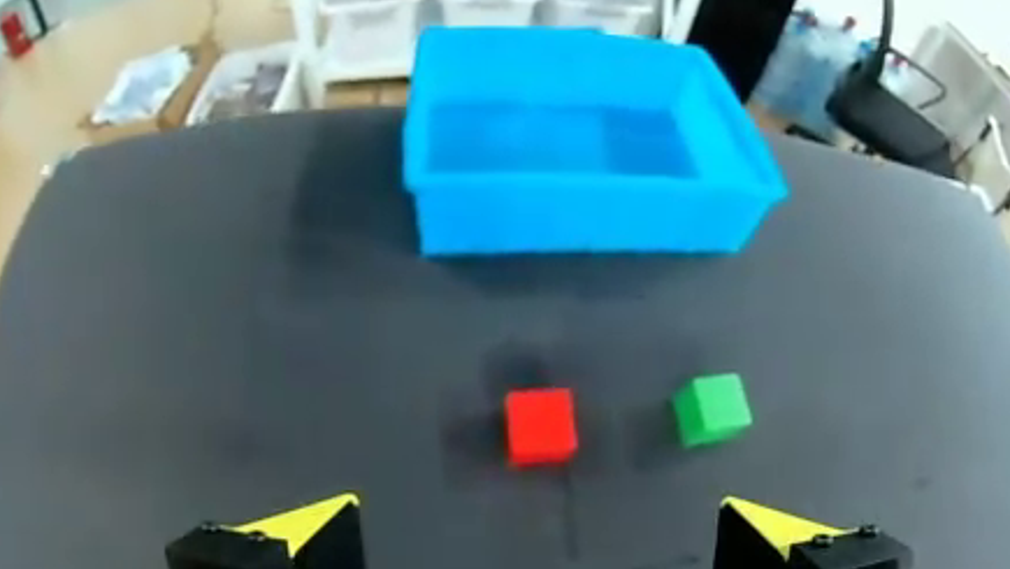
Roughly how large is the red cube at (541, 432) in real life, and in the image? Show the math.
Actual size ≈ 3.5 cm
Opposite edges: (538, 391), (544, 463)
Apparent size = sqrt((544 - 538)^2 + (463 - 391)^2) = 72 px
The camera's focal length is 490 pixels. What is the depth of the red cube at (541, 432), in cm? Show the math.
Distance = focal length * actual size / apparent size = 490 * 3.5 / 72 = 23.8 cm
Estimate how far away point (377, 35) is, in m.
1.210
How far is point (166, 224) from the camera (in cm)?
28.0
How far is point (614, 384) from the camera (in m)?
0.275
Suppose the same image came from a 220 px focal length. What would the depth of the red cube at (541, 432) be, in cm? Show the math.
Distance = focal length * actual size / apparent size = 220 * 3.5 / 72 = 10.7 cm
